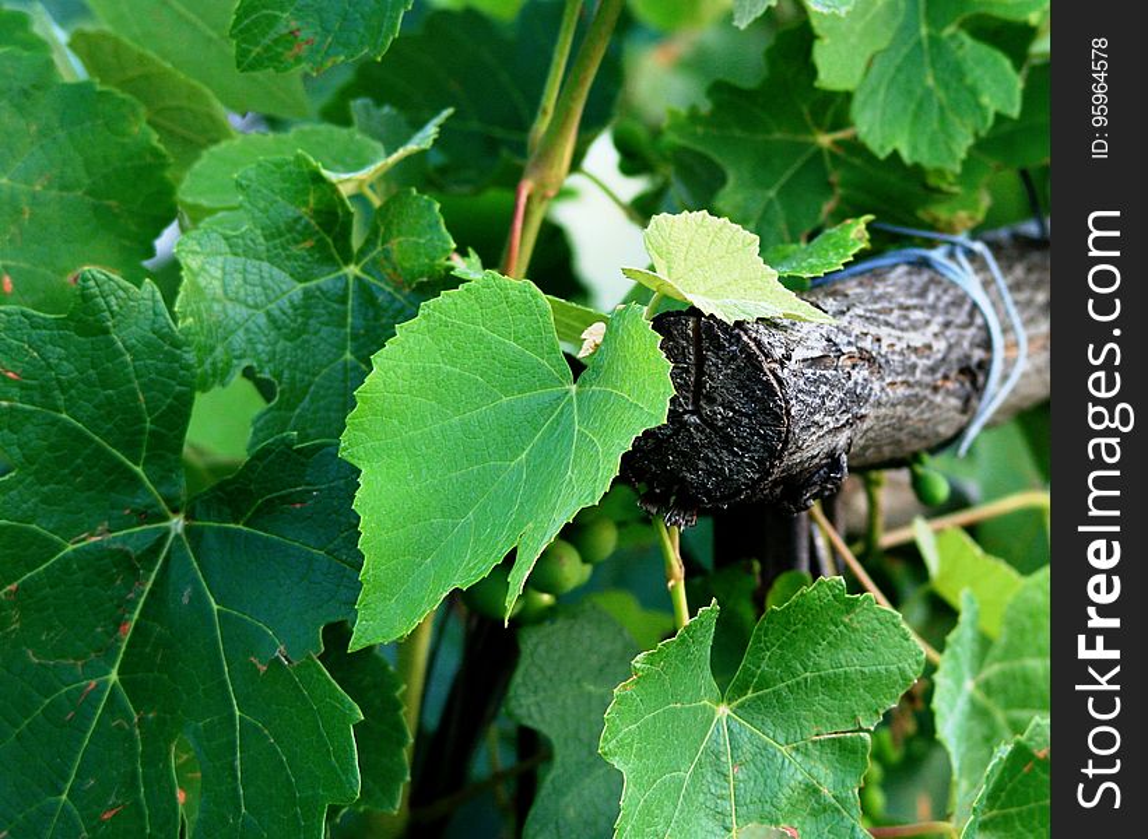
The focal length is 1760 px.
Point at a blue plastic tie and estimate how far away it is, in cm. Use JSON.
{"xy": [969, 285], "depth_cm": 64.8}
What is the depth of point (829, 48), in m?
0.602
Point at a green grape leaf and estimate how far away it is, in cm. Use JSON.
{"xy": [487, 442], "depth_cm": 46.6}
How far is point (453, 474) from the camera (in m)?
0.461
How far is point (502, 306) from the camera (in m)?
0.472
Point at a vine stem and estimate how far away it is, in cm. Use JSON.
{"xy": [972, 515], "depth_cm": 75.7}
